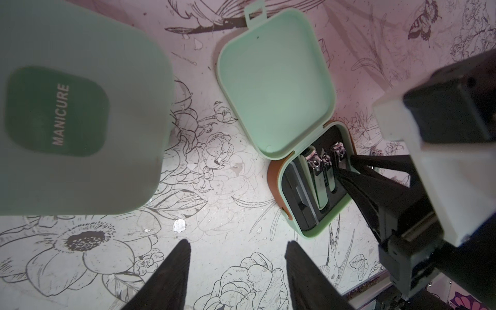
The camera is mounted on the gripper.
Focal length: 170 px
Prompt: need to line up on the closed case seen at [80, 115], how much each way
Response: 3.4 in to the left, 2.4 in up.

Prompt: find the forward offset of the closed case seen at [80, 115] from the fingertips along the gripper's pointing direction
Response: Approx. 1.2 in.

